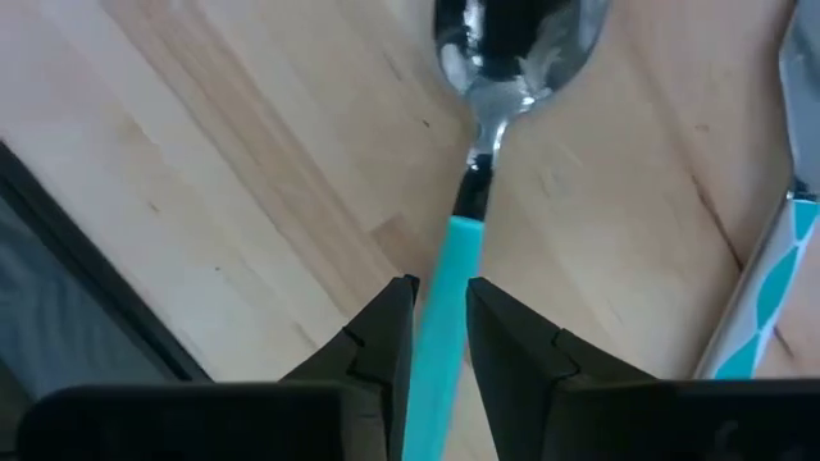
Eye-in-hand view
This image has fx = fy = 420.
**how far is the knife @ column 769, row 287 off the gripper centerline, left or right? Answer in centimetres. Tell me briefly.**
It's 8.3 centimeters to the right.

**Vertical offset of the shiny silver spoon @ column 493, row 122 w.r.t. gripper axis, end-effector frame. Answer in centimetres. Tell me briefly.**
Target offset 4.4 centimeters up.

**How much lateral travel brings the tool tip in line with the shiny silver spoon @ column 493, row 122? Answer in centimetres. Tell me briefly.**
Should be 1.2 centimeters to the right.

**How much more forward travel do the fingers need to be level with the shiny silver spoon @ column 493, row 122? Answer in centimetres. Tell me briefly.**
Close to 1.6 centimeters.

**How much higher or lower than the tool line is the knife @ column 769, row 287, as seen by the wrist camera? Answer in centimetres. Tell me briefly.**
Estimate: 0.4 centimeters up.

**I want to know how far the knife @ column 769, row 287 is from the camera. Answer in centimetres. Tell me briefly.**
About 10.7 centimeters from the camera.

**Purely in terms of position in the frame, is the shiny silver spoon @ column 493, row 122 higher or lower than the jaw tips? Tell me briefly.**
In the frame, the shiny silver spoon @ column 493, row 122 appears higher than the jaw tips.

